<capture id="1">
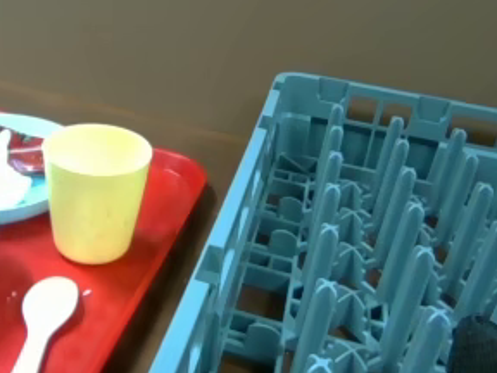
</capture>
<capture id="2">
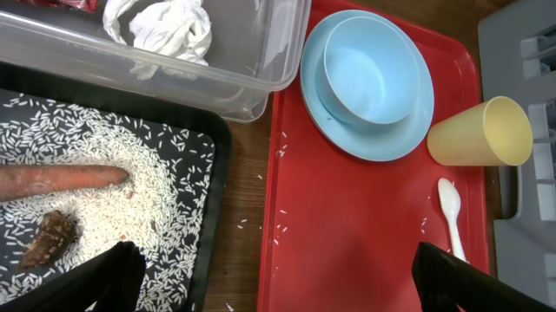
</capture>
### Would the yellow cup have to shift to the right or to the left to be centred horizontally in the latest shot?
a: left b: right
a

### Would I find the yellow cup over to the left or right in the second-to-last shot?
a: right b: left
b

